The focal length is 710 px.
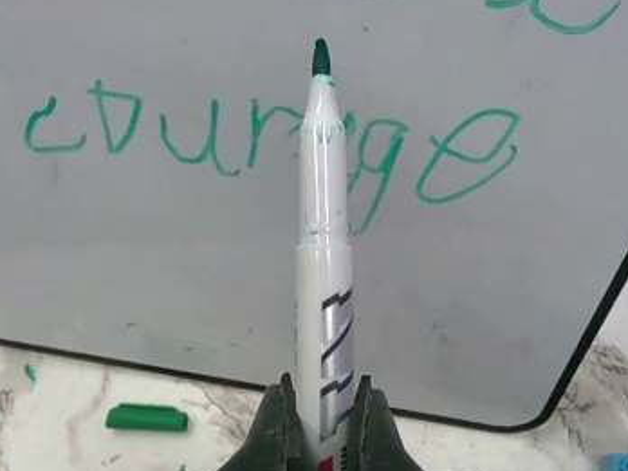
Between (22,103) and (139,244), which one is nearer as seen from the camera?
(22,103)

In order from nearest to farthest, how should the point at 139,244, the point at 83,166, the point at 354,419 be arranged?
the point at 354,419 < the point at 83,166 < the point at 139,244

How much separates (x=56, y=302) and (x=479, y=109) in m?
0.240

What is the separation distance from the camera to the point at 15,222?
0.330m

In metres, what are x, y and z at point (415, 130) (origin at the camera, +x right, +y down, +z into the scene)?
(0.035, -0.036, 0.247)

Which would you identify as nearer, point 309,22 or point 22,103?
point 309,22

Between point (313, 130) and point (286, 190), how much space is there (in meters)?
0.158

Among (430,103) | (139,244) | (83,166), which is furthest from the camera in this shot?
(139,244)

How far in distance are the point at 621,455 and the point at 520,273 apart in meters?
0.131

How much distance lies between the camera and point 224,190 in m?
0.288

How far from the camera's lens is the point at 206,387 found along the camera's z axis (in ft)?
1.285

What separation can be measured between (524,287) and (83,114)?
0.607 ft

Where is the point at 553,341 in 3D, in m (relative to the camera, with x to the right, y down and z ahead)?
(0.108, 0.048, 0.310)

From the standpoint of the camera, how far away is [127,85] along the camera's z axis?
10.31 inches

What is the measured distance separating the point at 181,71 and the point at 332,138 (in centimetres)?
14.3

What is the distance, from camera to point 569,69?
0.717 ft

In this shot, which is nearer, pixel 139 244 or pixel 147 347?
pixel 139 244

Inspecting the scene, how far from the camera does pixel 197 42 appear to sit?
0.243 meters

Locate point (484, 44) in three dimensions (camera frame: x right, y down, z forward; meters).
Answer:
(0.052, -0.058, 0.220)

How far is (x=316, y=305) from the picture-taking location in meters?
0.119

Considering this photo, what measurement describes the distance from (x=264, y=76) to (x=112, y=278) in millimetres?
147

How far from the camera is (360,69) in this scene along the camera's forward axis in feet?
0.774

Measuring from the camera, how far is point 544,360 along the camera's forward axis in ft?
1.047
